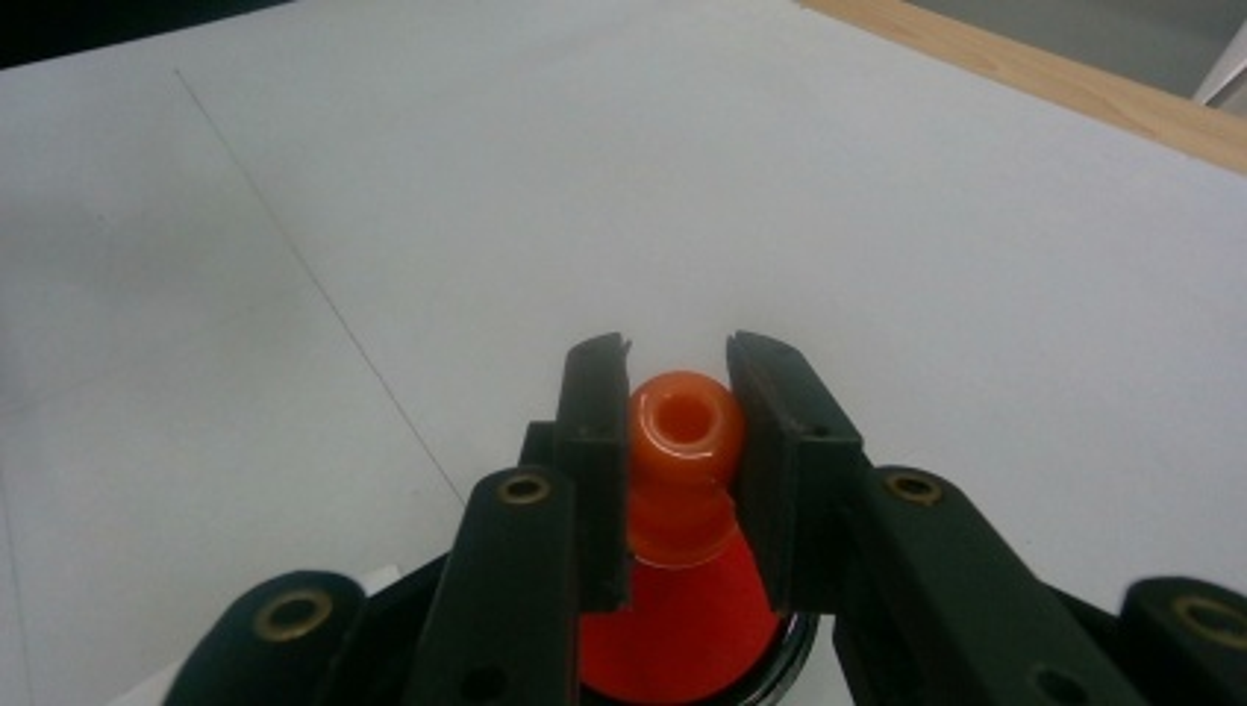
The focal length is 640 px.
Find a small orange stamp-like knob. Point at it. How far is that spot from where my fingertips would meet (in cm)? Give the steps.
Where the fingertips would meet: pixel (672, 389), depth ≈ 11.2 cm
Small orange stamp-like knob: pixel (686, 419), depth ≈ 9.2 cm
Ahead = object depth − fingertip depth = 9.2 − 11.2 = -2.0 cm
Right of the fingertips ≈ 0.0 cm
Down from the fingertips ≈ 0.3 cm
Total distance = √(ahead² + right² + down²) = √((-2.0)² + 0.0² + 0.3²) = 2.0 cm
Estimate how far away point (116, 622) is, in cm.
14.0
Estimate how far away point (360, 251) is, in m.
0.22
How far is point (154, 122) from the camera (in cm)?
27.8
